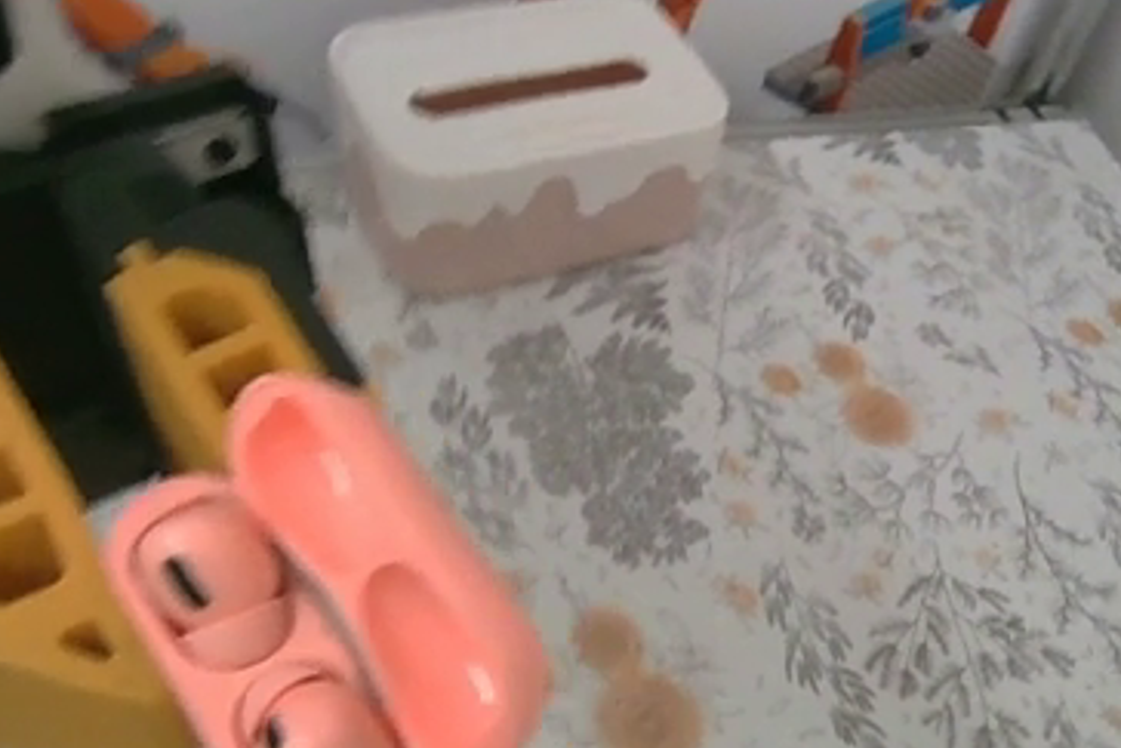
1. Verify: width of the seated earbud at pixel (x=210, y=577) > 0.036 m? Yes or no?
No.
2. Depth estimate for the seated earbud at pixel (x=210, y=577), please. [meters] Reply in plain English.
The camera sees the seated earbud at pixel (x=210, y=577) at a depth of 0.150 m.
